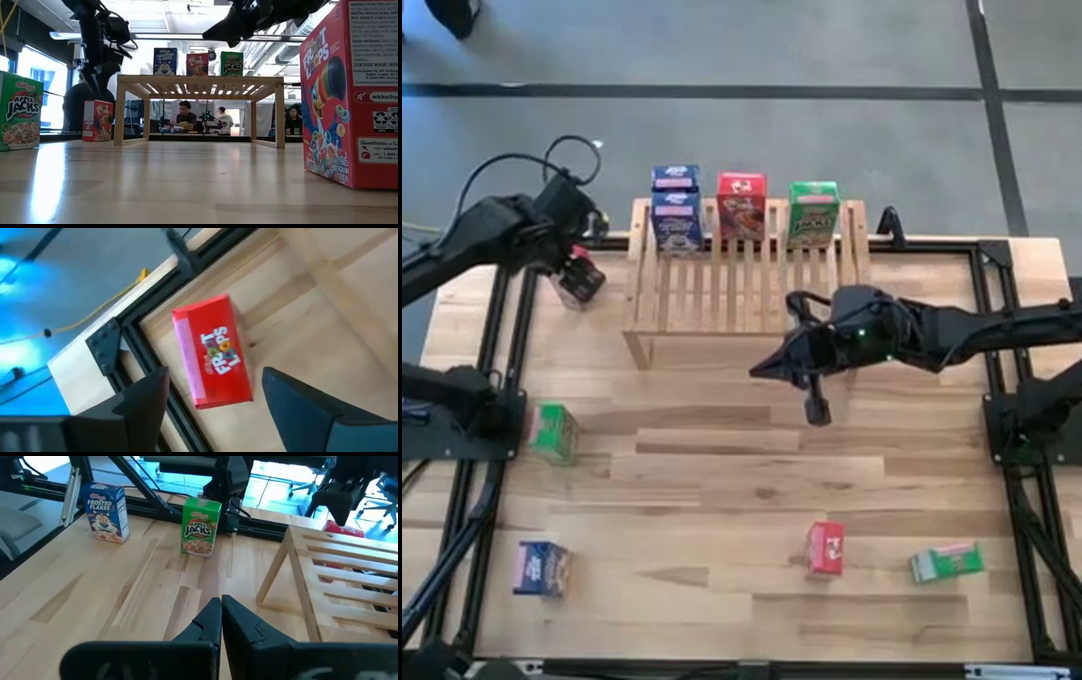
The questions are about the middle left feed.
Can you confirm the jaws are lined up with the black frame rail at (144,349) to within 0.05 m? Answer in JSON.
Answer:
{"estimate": false}
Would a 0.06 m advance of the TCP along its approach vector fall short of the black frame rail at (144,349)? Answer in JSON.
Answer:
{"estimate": true}
